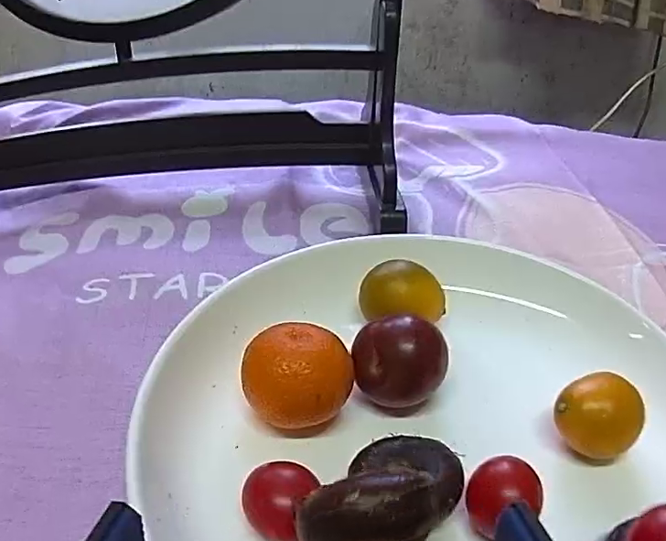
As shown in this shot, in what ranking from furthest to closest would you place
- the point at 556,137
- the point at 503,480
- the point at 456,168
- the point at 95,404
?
the point at 556,137 > the point at 456,168 > the point at 95,404 > the point at 503,480

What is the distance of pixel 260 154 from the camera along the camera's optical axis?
382 millimetres

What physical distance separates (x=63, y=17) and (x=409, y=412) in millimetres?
332

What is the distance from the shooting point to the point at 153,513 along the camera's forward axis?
0.164 metres

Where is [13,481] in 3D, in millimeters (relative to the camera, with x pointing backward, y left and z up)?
(-198, 136, -84)

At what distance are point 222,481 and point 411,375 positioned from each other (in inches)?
3.40

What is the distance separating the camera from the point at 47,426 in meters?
0.223

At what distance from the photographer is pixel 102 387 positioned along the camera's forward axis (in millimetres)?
243

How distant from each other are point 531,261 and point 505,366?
6.5 centimetres

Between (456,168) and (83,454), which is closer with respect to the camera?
(83,454)

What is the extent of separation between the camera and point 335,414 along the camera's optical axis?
222 millimetres

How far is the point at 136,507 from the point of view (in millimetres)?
160

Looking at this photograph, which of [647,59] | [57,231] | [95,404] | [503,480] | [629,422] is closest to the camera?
[503,480]

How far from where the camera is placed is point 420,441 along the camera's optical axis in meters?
0.200

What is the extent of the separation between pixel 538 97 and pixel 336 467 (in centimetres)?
98.5

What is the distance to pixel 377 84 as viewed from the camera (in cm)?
35.6

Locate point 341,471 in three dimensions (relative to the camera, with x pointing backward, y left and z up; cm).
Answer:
(-21.1, -0.4, -7.9)

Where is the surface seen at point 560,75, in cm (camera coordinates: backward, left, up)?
(-98.1, -43.2, 38.9)

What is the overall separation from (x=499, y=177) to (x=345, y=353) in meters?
0.253

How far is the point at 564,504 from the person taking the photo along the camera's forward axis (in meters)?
0.201

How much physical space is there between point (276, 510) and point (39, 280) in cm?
21.8

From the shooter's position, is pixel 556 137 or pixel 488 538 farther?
pixel 556 137
